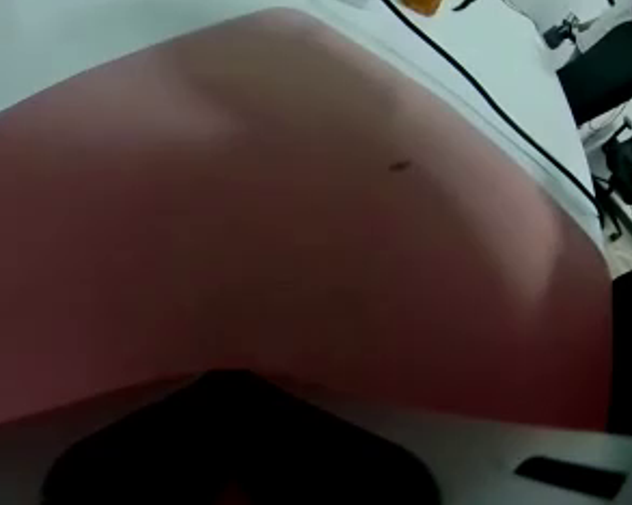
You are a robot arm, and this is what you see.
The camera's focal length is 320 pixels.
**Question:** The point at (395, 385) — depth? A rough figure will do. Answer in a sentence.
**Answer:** The picture puts the point at (395, 385) at a depth of 5 inches.

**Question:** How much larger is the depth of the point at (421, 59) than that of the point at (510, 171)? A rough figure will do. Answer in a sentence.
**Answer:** The depth of the point at (421, 59) exceeds that of the point at (510, 171) by 2 inches.

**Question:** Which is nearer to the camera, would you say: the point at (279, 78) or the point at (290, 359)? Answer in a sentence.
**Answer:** Between the point at (290, 359) and the point at (279, 78), the nearer to the camera turns out to be the point at (290, 359).

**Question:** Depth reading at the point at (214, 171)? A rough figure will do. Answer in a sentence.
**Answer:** The distance from the camera to the point at (214, 171) is 6 inches.

